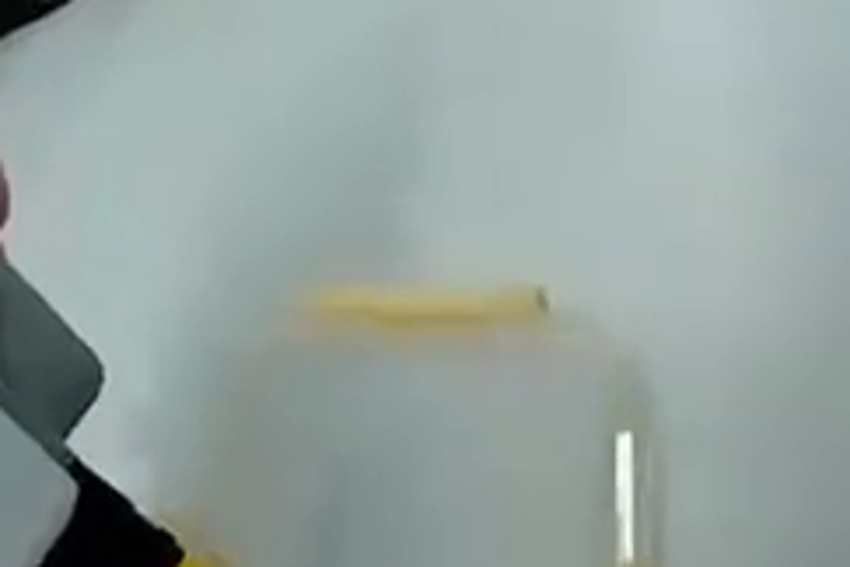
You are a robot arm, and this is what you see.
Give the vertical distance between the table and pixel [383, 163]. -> 0.000 meters
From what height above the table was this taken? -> 0.213 meters
